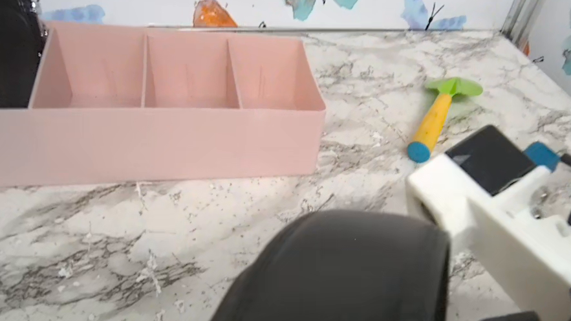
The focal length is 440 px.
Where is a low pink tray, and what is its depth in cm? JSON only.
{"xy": [179, 129], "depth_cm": 33.9}
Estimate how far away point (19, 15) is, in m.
0.32
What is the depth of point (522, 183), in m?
0.16
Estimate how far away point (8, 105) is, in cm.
29.7
